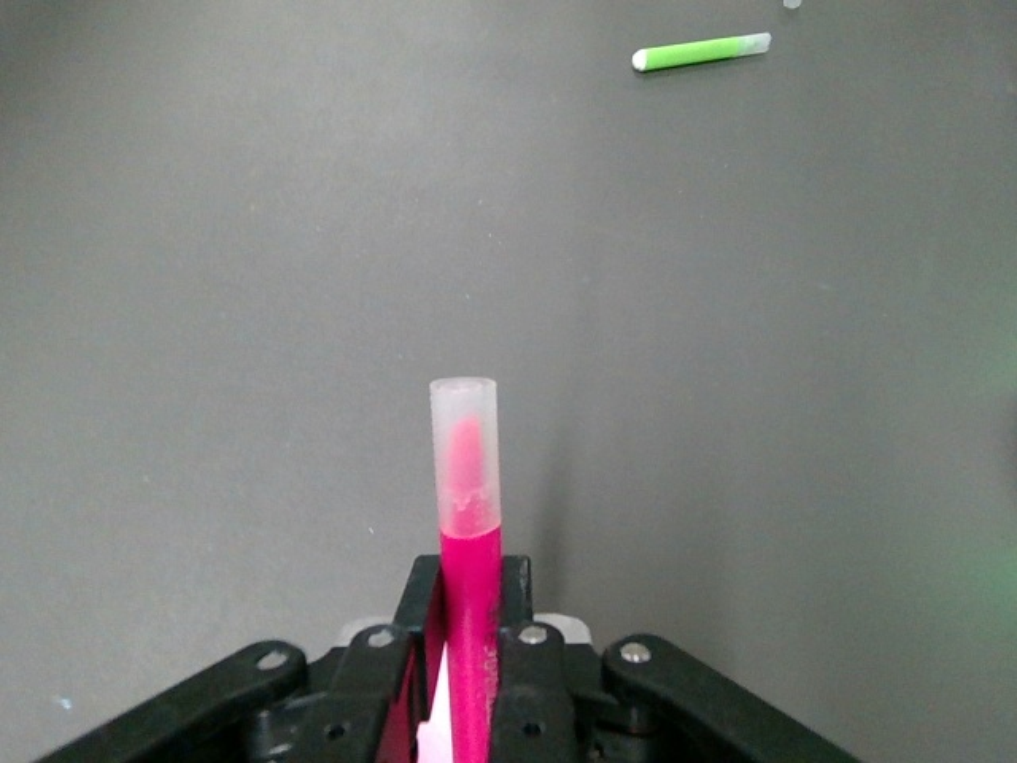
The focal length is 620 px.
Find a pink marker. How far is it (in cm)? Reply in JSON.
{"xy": [464, 404], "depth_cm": 14.2}
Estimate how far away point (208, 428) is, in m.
0.35
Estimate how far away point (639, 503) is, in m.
0.38
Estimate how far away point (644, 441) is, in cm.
39.0
